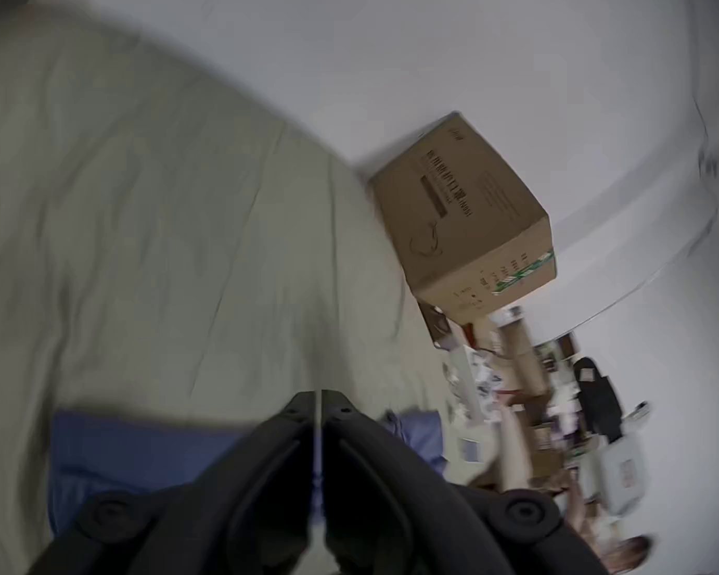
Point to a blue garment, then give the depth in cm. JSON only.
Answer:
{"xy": [142, 455], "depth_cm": 18.7}

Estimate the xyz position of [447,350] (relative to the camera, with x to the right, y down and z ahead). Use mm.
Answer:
(302, 214, 973)

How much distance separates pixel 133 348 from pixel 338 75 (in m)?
0.999

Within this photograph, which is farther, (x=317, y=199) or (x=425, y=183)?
(x=425, y=183)

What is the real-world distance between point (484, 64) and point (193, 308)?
4.165 ft

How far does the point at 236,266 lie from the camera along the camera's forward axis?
398mm

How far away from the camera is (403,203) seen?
3.533ft

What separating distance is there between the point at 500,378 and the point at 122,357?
105.1 centimetres

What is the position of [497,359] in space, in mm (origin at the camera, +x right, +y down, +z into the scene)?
(728, 380, 1438)

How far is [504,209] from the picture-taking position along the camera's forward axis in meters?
0.827

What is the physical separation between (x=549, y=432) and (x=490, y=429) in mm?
734

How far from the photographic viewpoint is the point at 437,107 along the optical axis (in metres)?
1.033

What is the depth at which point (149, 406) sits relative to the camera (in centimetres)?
21.7

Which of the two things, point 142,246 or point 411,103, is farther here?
point 411,103

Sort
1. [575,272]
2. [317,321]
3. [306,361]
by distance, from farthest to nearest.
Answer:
1. [575,272]
2. [317,321]
3. [306,361]

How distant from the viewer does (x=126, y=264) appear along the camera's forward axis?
0.257 meters

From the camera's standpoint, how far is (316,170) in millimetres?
824

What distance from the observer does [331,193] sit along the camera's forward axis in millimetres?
818
